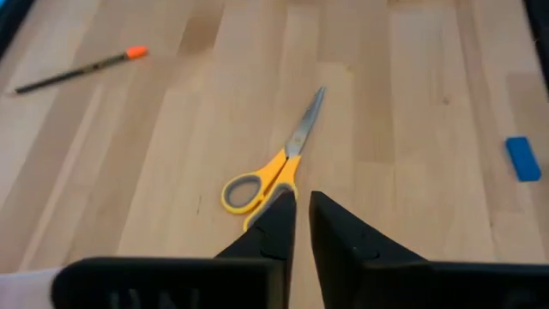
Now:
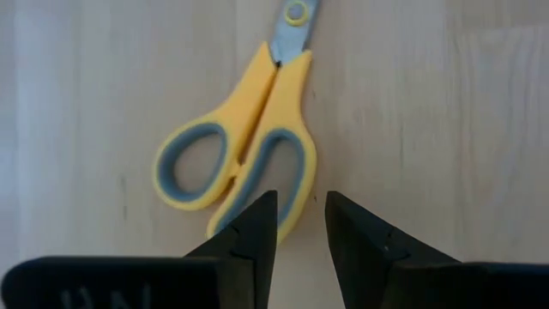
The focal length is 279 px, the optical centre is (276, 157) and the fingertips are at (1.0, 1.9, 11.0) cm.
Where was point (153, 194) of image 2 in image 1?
[217, 204]
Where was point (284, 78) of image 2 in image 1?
[289, 163]
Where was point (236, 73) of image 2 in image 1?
[268, 157]
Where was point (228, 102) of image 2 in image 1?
[264, 168]
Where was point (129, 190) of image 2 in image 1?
[204, 200]
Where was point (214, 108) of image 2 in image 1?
[255, 170]
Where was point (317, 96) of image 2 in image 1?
[301, 173]
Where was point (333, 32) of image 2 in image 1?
[311, 149]
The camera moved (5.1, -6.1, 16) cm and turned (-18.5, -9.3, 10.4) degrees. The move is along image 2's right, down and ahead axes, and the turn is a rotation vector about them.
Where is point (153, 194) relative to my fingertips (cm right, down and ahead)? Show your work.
In image 1: (217, 204)
Lens distortion: small
With the camera's turn undone = (217, 204) rotated by (18.5, 9.3, -10.4) degrees = (265, 119)
Parallax in x = 265 - 153 = 112 px
Pixels from centre = 265 - 276 = -11 px
Depth = (focal length * move right - pixels from centre * move ahead) / parallax = (279 * 5.1 - (-11) * 16) / 112 = (1422.9 - (-176)) / 112 = 1598.9 / 112 = 14.3 cm
Right of the camera = (x - centre x) * depth / focal length = (153 - 276) * 14.3 / 279 = -6.3 cm
Down from the camera = (y - centre y) * depth / focal length = (194 - 157) * 14.3 / 279 = 1.9 cm
Offset = (right, down, depth) - fingertips = (-6.3, 1.9, 14.3) - (1.0, 1.9, 11.0) = (-7.3, 0.0, 3.3) cm
Between the fingers? no
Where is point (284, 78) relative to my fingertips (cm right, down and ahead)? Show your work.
In image 1: (289, 163)
Lens distortion: small
With the camera's turn undone = (289, 163) rotated by (18.5, 9.3, -10.4) degrees = (329, 63)
Parallax in x = 329 - 284 = 45 px
Pixels from centre = 329 - 276 = 53 px
Depth = (focal length * move right - pixels from centre * move ahead) / parallax = (279 * 5.1 - 53 * 16) / 45 = (1422.9 - 848) / 45 = 574.9 / 45 = 12.8 cm
Right of the camera = (x - centre x) * depth / focal length = (284 - 276) * 12.8 / 279 = 0.4 cm
Down from the camera = (y - centre y) * depth / focal length = (78 - 157) * 12.8 / 279 = -3.6 cm
Offset = (right, down, depth) - fingertips = (0.4, -3.6, 12.8) - (1.0, 1.9, 11.0) = (-0.6, -5.5, 1.8) cm
Between the fingers? no
